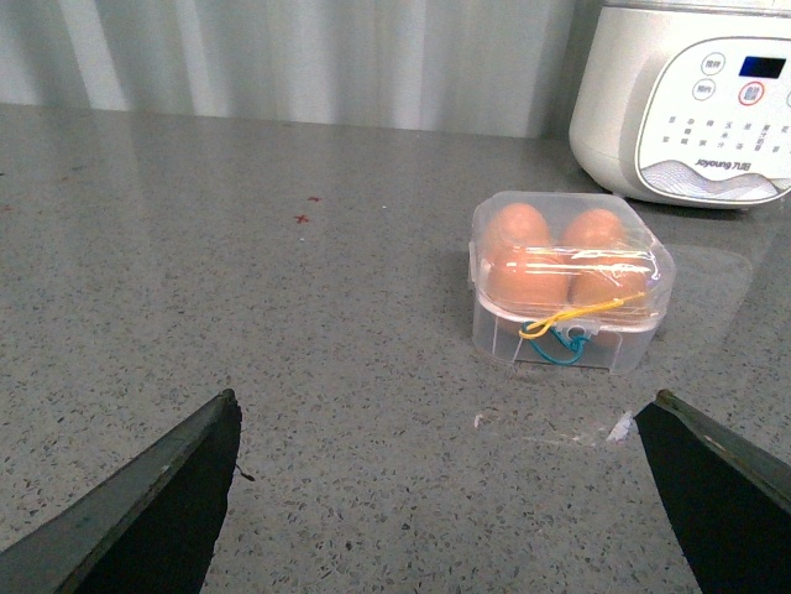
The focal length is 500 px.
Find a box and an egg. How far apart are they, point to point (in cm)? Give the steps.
Box: pixel (572, 275), depth ~ 24.5 cm
Egg: pixel (528, 279), depth ~ 24.5 cm
Gap in the image plane ~ 2.2 cm
Depth gap = 24.5 - 24.5 = 0.0 cm
Total distance = sqrt(gap in the image plane**2 + depth gap**2) = sqrt(2.2**2 + 0.0**2) = 2.2 cm
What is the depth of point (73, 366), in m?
0.249
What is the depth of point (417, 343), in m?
0.280
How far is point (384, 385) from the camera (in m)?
0.249
